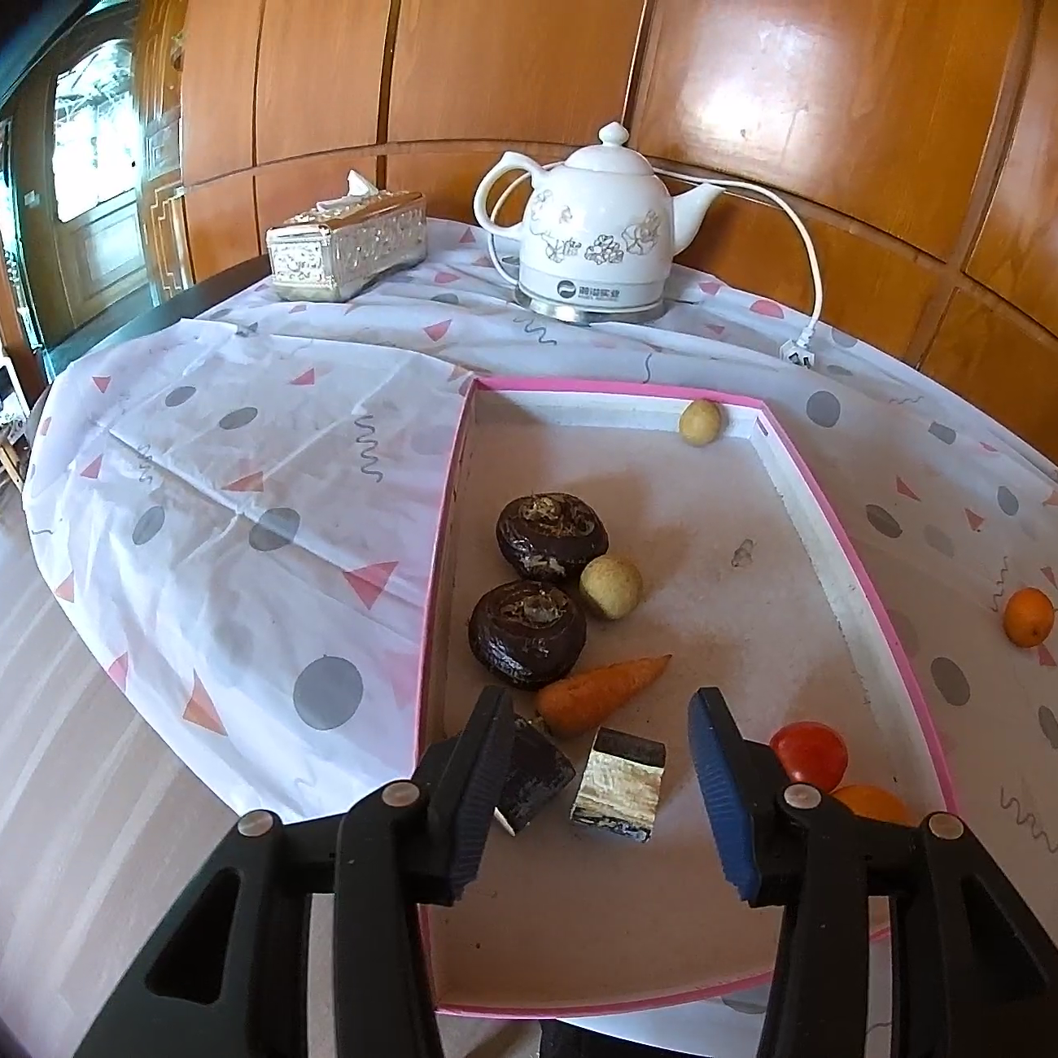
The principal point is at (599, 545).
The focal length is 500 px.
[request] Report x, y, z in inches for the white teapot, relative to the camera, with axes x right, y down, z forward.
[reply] (0.1, -11.1, 14.0)
